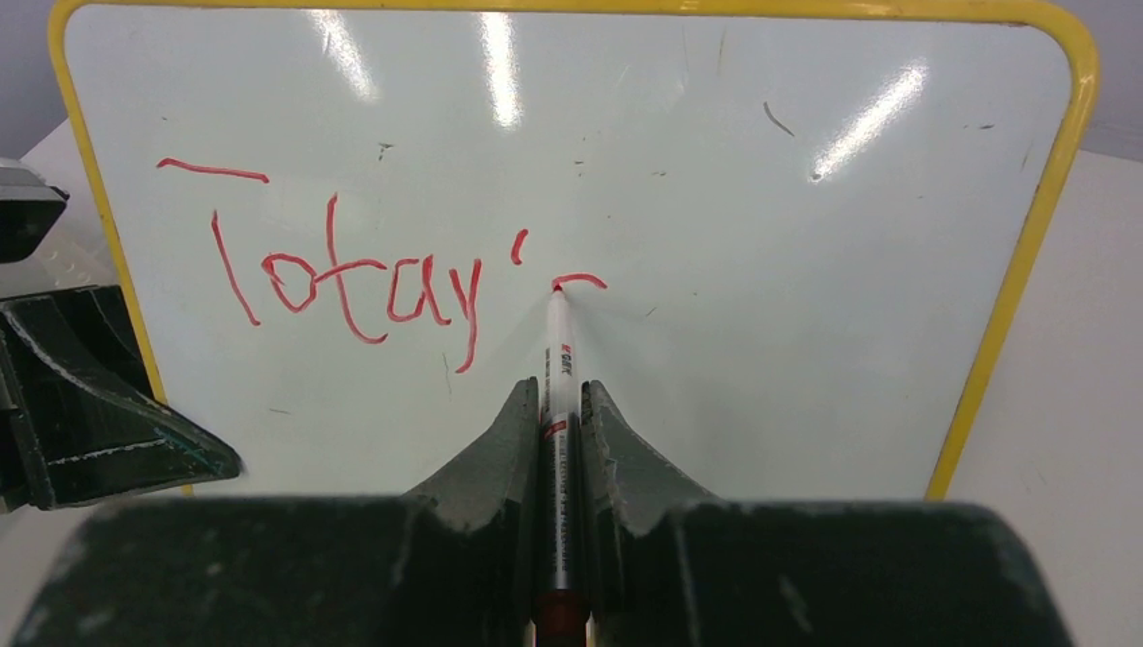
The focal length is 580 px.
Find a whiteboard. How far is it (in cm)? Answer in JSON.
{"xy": [779, 169], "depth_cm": 17.7}
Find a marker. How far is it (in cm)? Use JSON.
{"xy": [561, 603], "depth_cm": 8.6}
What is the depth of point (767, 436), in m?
0.213
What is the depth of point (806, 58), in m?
0.164
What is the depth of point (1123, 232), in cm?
39.7
